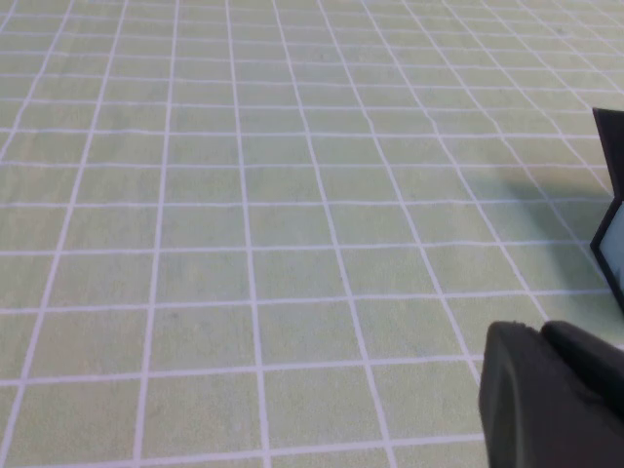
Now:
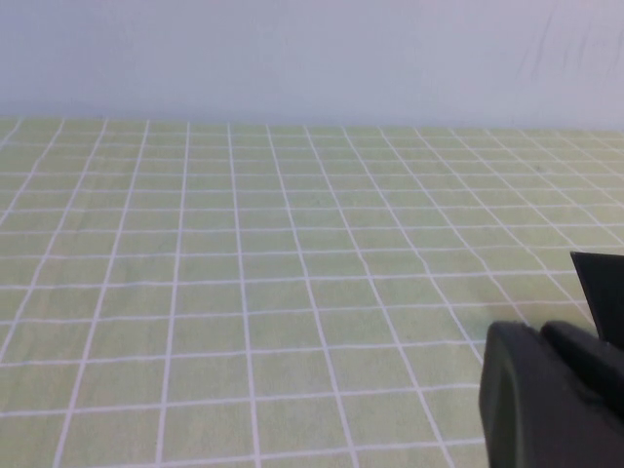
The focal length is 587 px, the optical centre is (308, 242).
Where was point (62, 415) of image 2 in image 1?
[50, 256]
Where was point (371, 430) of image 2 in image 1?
[371, 281]
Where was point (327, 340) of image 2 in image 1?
[327, 196]
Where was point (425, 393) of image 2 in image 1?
[427, 249]
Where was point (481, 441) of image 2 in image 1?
[482, 295]
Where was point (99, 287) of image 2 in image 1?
[86, 133]
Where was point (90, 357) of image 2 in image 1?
[78, 201]
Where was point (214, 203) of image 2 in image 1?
[208, 52]
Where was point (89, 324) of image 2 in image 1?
[76, 169]
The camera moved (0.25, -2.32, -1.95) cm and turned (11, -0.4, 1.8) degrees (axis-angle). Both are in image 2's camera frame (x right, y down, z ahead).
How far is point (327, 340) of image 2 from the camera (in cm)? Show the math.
Match in image 1: (327, 196)
Lens distortion: small
With the camera's turn undone = (327, 196) rotated by (-11, 0.4, -1.8) degrees = (332, 308)
Shift in y = 308 − 340 = -32 px
Pixels from centre = 308 − 242 = 66 px
Depth = (focal length × move down − pixels from centre × move ahead) ÷ shift = (587 × (-2.32) − 66 × (-1.95)) ÷ (-32) = (-1361.84 − (-128.7)) ÷ (-32) = -1233.14 ÷ (-32) = 38.5 cm
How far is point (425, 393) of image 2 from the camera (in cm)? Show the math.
Match in image 1: (427, 249)
Lens distortion: small
With the camera's turn undone = (427, 249) rotated by (-11, 0.4, -1.8) degrees = (436, 360)
Shift in y = 360 − 393 = -33 px
Pixels from centre = 360 − 242 = 118 px
Depth = (focal length × move down − pixels from centre × move ahead) ÷ shift = (587 × (-2.32) − 118 × (-1.95)) ÷ (-33) = (-1361.84 − (-230.1)) ÷ (-33) = -1131.74 ÷ (-33) = 34.3 cm
